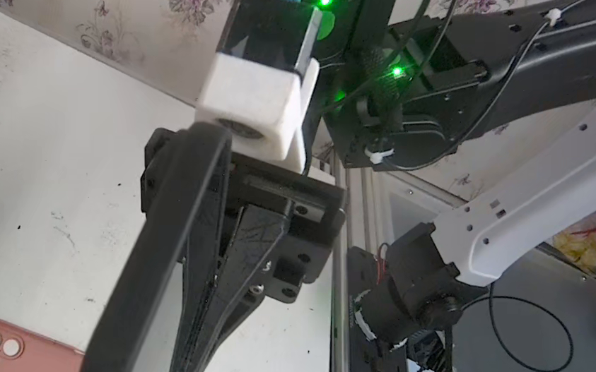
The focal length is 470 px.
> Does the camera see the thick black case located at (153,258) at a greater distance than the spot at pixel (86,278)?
no
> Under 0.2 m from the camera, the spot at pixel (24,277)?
no
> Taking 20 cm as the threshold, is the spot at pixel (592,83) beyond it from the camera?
yes
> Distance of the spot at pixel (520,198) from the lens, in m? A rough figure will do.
Estimated at 0.49 m.
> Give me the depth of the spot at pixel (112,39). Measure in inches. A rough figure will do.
It's 29 in away.
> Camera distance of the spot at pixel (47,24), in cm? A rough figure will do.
It's roughly 73 cm from the lens.
